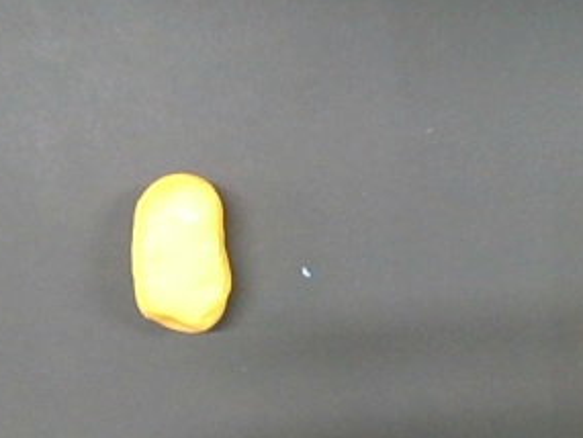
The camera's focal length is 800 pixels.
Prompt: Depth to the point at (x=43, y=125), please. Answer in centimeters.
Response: The camera is 48 centimeters from the point at (x=43, y=125).

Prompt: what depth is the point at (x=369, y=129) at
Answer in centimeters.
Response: Roughly 50 centimeters from the viewpoint.

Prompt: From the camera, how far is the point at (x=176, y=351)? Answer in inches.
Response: That's 20 inches.

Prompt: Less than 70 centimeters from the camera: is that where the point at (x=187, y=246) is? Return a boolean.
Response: true

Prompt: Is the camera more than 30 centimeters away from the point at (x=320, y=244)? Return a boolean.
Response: true

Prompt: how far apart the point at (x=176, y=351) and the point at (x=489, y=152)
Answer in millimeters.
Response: I get 231 millimeters.

